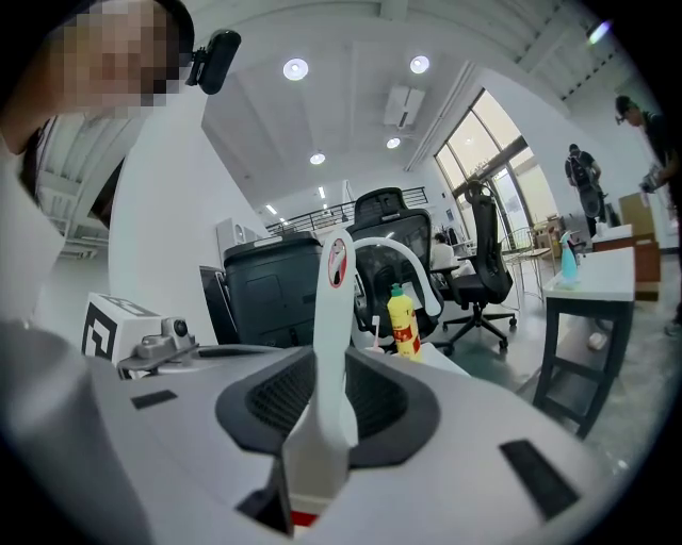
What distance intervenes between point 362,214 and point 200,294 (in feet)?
2.693

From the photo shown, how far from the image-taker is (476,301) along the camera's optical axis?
0.864m

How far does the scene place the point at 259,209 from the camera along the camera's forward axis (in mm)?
5459

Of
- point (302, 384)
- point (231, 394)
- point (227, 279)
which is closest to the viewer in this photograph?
point (231, 394)

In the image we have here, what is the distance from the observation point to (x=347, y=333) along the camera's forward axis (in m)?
0.105

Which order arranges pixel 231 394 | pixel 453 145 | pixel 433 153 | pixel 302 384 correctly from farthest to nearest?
1. pixel 433 153
2. pixel 453 145
3. pixel 302 384
4. pixel 231 394

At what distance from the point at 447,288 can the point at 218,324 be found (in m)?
1.516

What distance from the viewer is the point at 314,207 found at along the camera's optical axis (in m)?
5.762

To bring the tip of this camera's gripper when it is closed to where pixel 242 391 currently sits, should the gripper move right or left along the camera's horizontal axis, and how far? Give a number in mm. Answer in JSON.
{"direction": "left", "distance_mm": 30}

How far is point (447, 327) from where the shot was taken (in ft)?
4.344

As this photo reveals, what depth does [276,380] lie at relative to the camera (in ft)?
0.233

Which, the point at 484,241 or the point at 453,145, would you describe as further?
the point at 453,145

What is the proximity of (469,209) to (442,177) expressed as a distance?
1527 mm

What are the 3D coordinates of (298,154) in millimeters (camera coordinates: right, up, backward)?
(-1164, 3782, -4458)

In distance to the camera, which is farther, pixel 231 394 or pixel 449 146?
pixel 449 146

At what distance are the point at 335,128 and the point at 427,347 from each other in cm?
552.3

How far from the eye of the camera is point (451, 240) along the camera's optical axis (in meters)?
4.821

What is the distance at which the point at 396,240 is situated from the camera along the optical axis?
815mm

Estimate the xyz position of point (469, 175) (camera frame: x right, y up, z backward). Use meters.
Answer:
(4.140, 2.990, -3.653)

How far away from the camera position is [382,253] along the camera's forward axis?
0.836m

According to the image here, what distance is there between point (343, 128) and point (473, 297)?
5.322 meters

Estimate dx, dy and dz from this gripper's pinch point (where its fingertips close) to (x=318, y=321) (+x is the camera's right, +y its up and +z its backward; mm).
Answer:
(-5, 18, -3)

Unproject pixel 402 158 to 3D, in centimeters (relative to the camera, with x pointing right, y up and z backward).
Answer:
(261.1, 443.4, -522.3)

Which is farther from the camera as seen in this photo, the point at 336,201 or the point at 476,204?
the point at 336,201

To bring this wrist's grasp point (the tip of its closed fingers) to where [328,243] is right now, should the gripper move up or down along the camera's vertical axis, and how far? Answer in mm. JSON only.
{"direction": "up", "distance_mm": 75}

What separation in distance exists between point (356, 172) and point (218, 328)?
6.192m

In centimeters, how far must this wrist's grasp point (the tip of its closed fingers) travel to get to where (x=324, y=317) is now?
2.1
